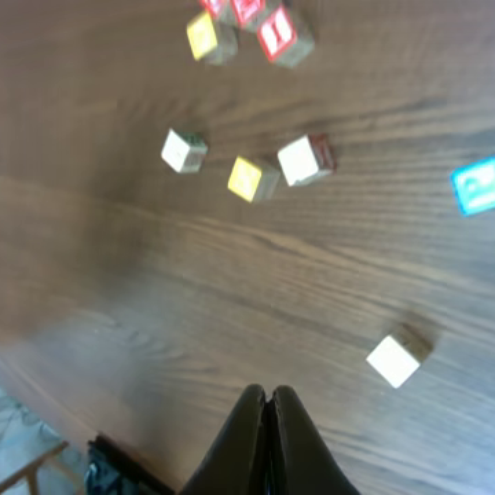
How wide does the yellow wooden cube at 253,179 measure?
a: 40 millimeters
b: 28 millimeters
a
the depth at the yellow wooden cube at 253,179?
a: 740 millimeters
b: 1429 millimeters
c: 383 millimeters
c
